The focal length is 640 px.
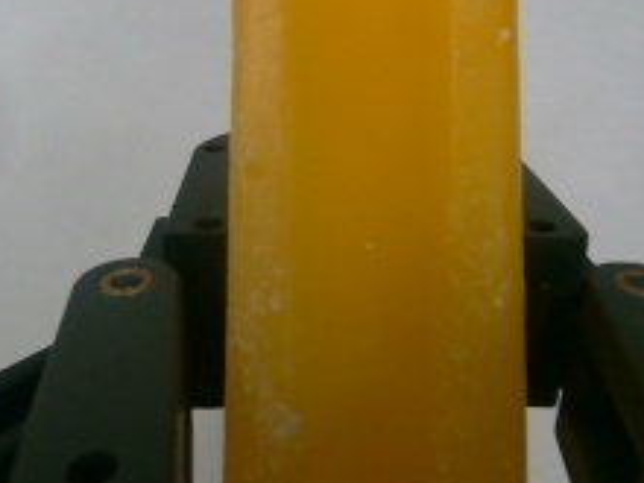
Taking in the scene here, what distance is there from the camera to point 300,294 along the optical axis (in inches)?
2.82

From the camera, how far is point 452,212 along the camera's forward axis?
0.239 feet

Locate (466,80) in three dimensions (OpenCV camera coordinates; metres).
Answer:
(0.017, -0.019, 0.073)

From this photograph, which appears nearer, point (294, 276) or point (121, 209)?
point (294, 276)

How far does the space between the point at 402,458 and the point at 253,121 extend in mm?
41

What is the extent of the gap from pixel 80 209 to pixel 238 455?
5.62 inches

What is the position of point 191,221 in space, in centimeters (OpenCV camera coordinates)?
(-1.8, -0.3, 8.8)

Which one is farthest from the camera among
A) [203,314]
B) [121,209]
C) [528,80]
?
[528,80]

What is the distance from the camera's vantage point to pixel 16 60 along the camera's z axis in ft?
0.663

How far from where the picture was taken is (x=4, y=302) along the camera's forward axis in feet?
0.614

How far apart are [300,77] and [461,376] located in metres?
0.038

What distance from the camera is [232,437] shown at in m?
0.073

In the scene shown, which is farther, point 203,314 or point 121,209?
point 121,209

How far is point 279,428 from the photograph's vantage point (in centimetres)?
7.1

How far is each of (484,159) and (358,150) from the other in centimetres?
1.5

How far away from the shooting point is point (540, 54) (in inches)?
8.69

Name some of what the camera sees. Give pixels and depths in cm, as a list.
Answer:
- orange block (376, 200): 7.2 cm

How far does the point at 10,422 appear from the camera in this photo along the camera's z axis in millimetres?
72
